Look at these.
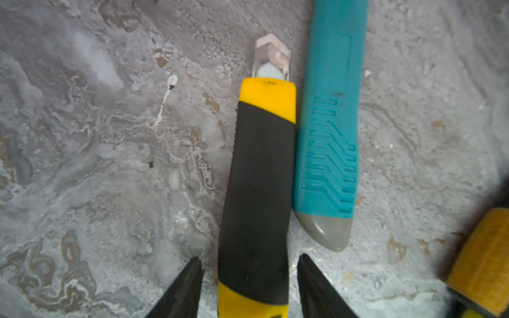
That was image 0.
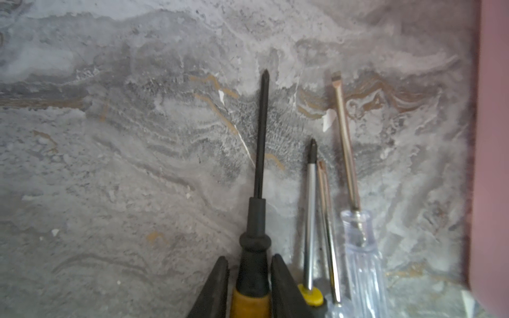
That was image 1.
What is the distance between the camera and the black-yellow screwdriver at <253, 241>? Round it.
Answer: around 9 cm
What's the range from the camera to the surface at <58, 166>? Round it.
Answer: around 9 cm
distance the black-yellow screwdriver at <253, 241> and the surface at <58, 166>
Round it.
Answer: around 11 cm
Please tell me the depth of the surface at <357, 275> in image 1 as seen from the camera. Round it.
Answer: around 10 cm
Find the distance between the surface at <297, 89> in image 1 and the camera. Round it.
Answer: around 10 cm
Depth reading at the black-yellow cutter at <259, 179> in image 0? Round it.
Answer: around 9 cm
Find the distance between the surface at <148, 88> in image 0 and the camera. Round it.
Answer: around 10 cm
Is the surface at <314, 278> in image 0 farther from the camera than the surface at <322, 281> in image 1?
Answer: no
